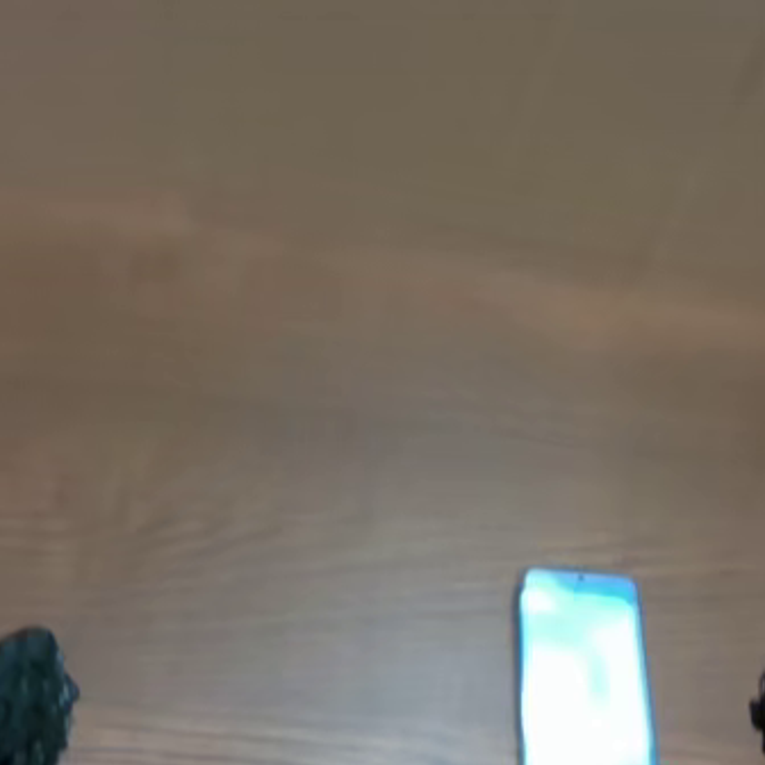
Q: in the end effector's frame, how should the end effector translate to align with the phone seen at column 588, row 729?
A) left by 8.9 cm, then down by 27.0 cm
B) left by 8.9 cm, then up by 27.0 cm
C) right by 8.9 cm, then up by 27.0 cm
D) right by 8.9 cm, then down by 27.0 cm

D

